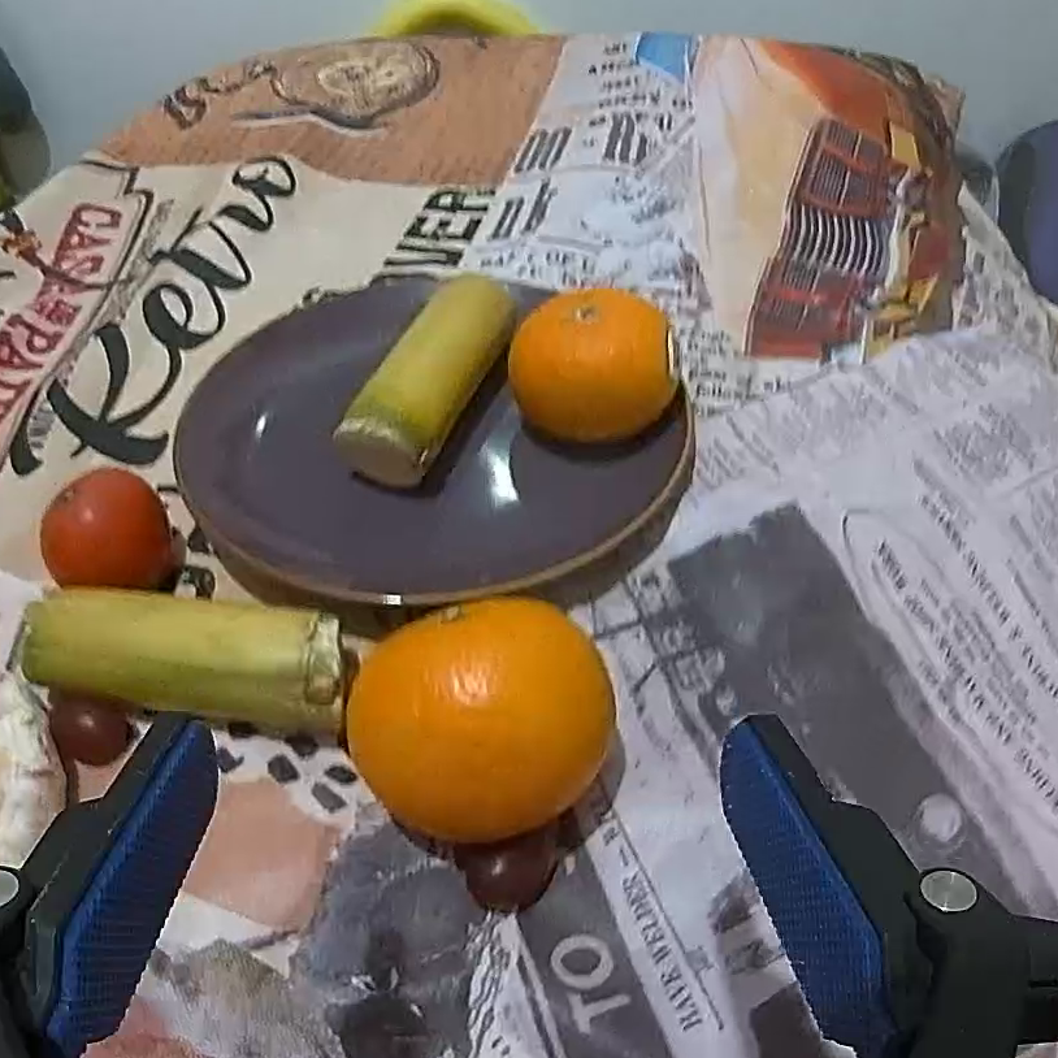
Seen from the camera, which is farther off, the small dark red fruit at (x=94, y=729) or the purple plate at (x=512, y=512)? Answer in a sentence.
The purple plate, it's more distant.

Give me the depth of the orange at (x=484, y=718). (Unit: millimetres) Tell me briefly.
174 mm or so.

how wide the orange at (x=484, y=718) is (millimetres)? Tell me briefly.
Looks like 63 mm.

